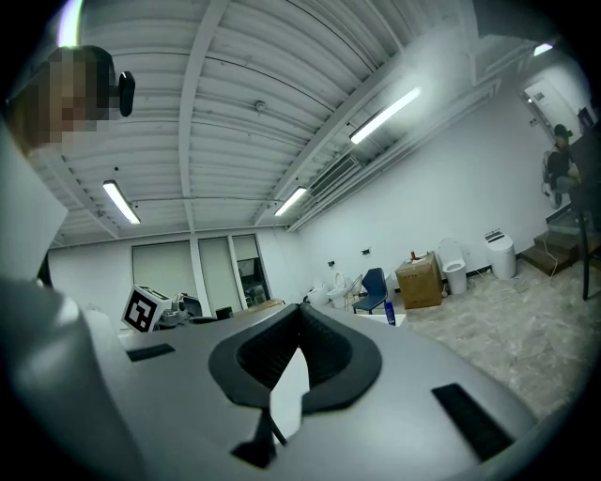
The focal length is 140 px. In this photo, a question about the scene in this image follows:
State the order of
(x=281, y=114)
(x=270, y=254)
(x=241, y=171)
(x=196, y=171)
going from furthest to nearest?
1. (x=270, y=254)
2. (x=241, y=171)
3. (x=196, y=171)
4. (x=281, y=114)

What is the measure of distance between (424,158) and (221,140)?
3.341 m

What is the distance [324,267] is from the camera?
4.136m

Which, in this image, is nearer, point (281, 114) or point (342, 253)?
point (281, 114)

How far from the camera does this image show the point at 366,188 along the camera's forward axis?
9.760 feet

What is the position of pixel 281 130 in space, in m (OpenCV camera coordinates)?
(-0.296, -1.421, 1.611)

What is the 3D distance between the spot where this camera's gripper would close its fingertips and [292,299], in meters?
4.260

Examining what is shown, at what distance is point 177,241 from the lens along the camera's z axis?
281.6 centimetres

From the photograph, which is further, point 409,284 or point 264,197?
point 264,197

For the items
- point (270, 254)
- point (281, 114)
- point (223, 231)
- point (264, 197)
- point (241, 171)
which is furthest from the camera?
point (270, 254)

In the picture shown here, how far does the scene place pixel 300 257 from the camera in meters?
4.648

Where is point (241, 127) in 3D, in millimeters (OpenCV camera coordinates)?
(-746, -1330, 1386)

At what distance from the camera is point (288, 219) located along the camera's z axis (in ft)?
14.724

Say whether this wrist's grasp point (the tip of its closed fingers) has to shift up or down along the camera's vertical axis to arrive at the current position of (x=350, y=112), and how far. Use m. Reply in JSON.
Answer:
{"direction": "up", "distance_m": 1.575}

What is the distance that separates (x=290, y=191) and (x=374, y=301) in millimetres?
2676

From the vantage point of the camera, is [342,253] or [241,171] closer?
[241,171]

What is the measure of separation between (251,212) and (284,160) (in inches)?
72.82

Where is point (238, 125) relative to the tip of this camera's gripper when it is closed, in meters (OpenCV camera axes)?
(-0.772, -1.385, 1.239)

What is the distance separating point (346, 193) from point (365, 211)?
0.684 metres

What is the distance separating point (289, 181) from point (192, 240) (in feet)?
9.151

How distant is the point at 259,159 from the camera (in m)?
1.996

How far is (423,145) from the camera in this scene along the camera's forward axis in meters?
1.914

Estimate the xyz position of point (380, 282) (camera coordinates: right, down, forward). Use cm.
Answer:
(106.8, 62.1, 178.8)

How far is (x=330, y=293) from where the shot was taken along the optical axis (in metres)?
3.171

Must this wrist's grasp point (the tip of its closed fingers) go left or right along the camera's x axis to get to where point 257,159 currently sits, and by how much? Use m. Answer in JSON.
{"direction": "left", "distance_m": 0.703}

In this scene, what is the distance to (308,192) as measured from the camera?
321.8 centimetres

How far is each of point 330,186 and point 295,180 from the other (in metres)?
0.771
